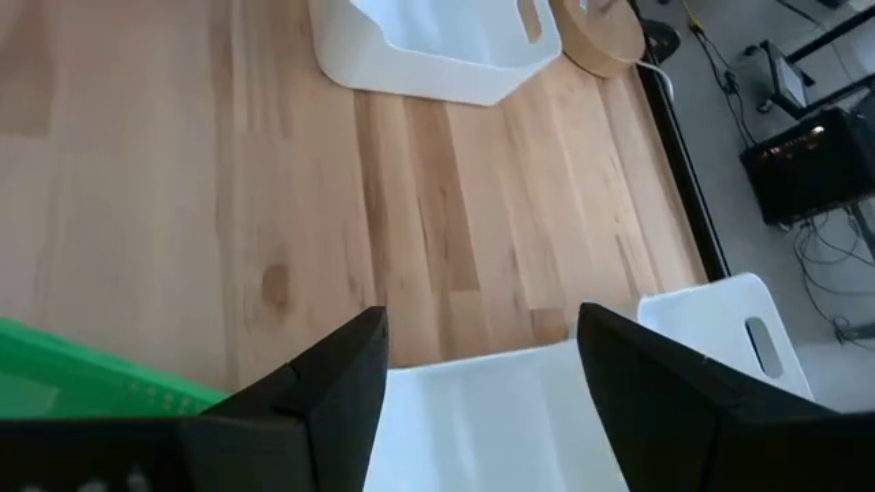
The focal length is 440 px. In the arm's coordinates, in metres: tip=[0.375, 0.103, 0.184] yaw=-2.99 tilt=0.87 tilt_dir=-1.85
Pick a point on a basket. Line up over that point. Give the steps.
Basket: pixel (64, 380)
Going straight down, the gripper lands at: (320, 390)
Error right in the image ≈ -0.120 m
Error up in the image ≈ -0.004 m
Image right, in the arm's axes = (cos(yaw), sin(yaw)) = (cos(-2.99), sin(-2.99)) = (-0.989, -0.151)
Image up, in the arm's axes = (-sin(yaw), cos(yaw)) = (0.151, -0.989)
Move = error right × image right + error up × image up = -0.120 × (-0.989, -0.151) + (-0.004) × (0.151, -0.989) = (0.118, 0.022) m
Target = tip + move = (0.375, 0.103) + (0.118, 0.022) = (0.493, 0.125) m
Distance to move = √(0.118² + 0.022²) = 0.120 m
Lined up before the move (within 0.02 m)? 0.120 ≥ 0.02, so no
